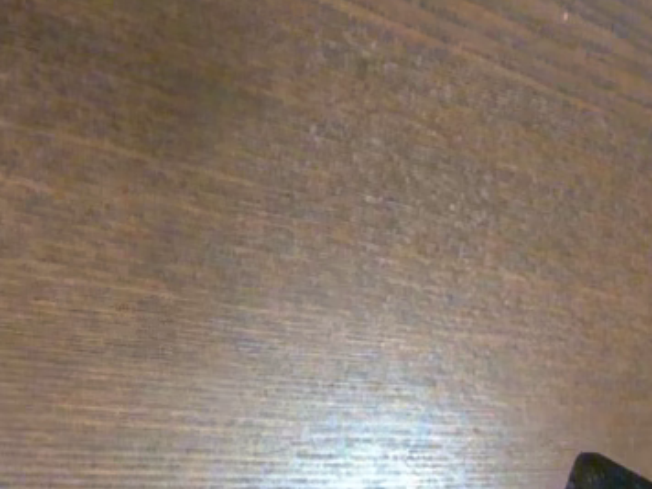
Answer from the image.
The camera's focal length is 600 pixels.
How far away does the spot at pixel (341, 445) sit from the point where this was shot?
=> approximately 16.0 cm
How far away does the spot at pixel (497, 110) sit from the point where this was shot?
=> approximately 16.8 cm
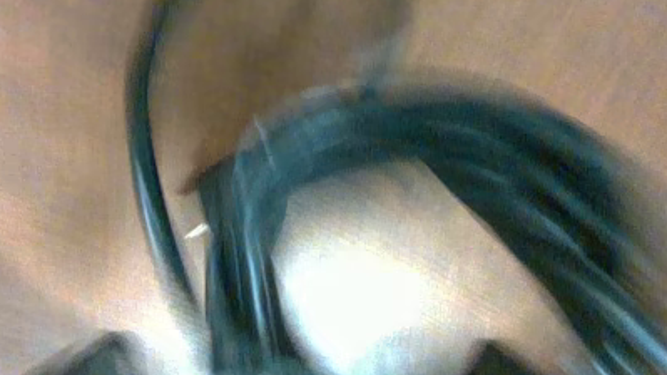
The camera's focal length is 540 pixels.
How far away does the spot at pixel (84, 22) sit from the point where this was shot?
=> approximately 16.4 cm
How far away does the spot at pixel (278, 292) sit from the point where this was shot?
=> approximately 20.0 cm
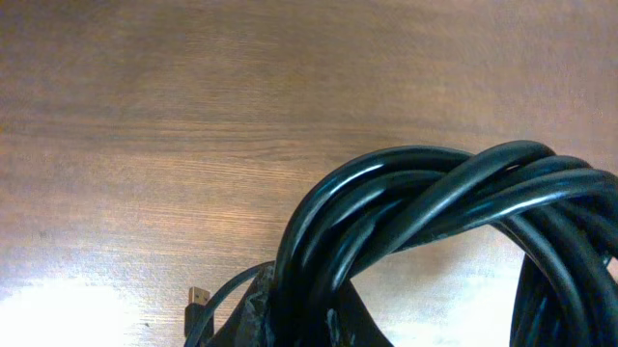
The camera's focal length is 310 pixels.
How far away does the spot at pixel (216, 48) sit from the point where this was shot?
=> approximately 31.3 cm
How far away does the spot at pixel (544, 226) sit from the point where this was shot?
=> approximately 7.7 cm
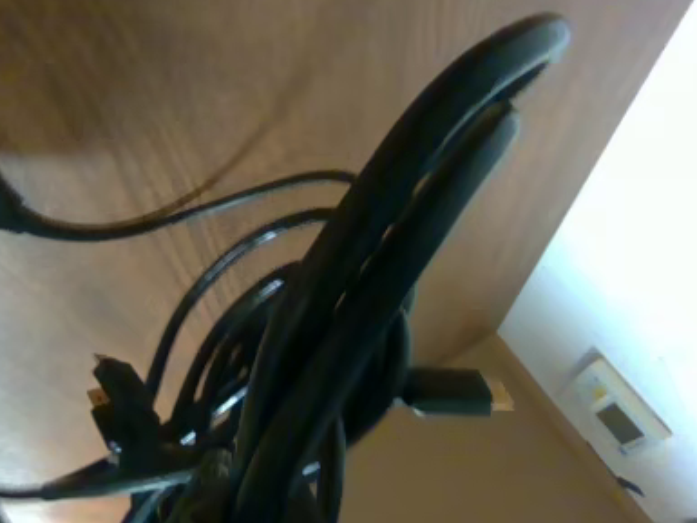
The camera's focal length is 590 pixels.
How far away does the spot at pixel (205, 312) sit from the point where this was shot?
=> approximately 41.2 cm
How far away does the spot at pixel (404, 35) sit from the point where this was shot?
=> approximately 30.4 cm
